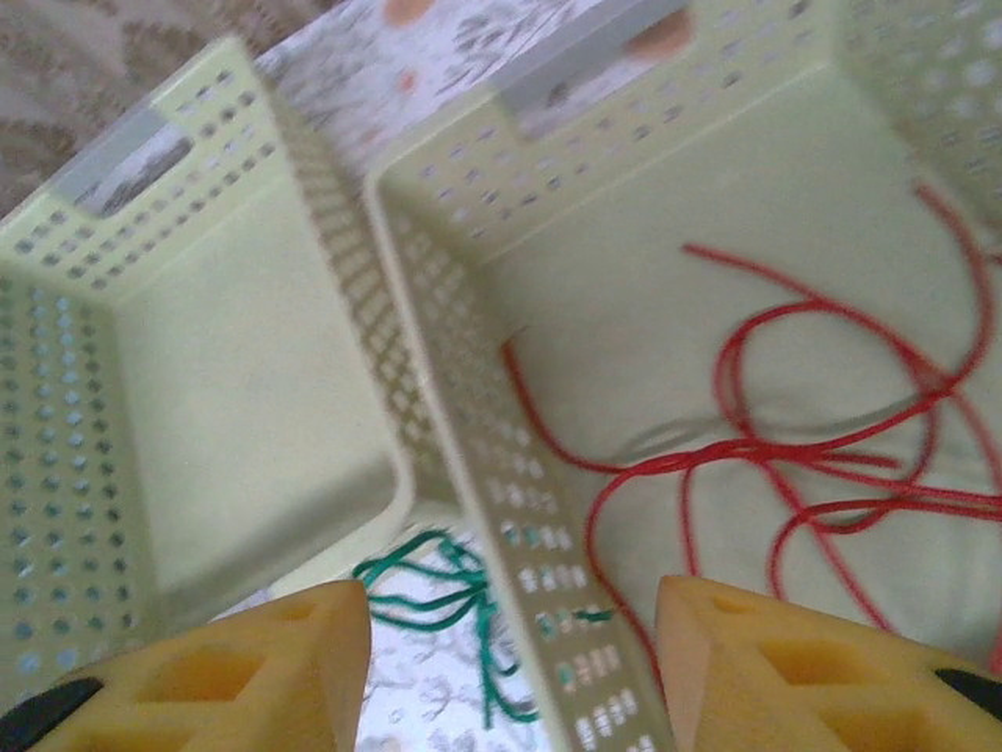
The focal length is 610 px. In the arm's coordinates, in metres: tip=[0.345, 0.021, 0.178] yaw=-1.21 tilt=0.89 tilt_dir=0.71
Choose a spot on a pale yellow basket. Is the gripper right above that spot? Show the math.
Pale yellow basket: at (777, 141)
Going straight down, the gripper lands at: (672, 612)
Gap right in the image ≈ 0.069 m
Gap up in the image ≈ 0.193 m
Image right, in the arm's axes = (cos(yaw), sin(yaw)) = (cos(-1.21), sin(-1.21)) = (0.353, -0.936)
Image up, in the arm's axes = (-sin(yaw), cos(yaw)) = (0.936, 0.353)
Move = gap right × image right + gap up × image up = 0.069 × (0.353, -0.936) + 0.193 × (0.936, 0.353) = (0.205, 0.004) m
Goal = tip + move = (0.345, 0.021) + (0.205, 0.004) = (0.550, 0.025) m
Length of the move = √(0.205² + 0.004²) = 0.205 m
Lined up (within 0.02 m)? 0.205 ≥ 0.02, so no
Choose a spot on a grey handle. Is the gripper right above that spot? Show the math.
Grey handle: at (589, 43)
Going straight down, the gripper lands at: (672, 612)
Gap right in the image ≈ 0.005 m, ignoring height (the point only appears left of the landing spot because of the viewpoint)
Gap up in the image ≈ 0.199 m
Image right, in the arm's axes = (cos(yaw), sin(yaw)) = (cos(-1.21), sin(-1.21)) = (0.353, -0.936)
Image up, in the arm's axes = (-sin(yaw), cos(yaw)) = (0.936, 0.353)
Move = gap right × image right + gap up × image up = 0.005 × (0.353, -0.936) + 0.199 × (0.936, 0.353) = (0.188, 0.066) m
Goal = tip + move = (0.345, 0.021) + (0.188, 0.066) = (0.533, 0.087) m
Length of the move = √(0.188² + 0.066²) = 0.199 m
Lined up (within 0.02 m)? 0.199 ≥ 0.02, so no
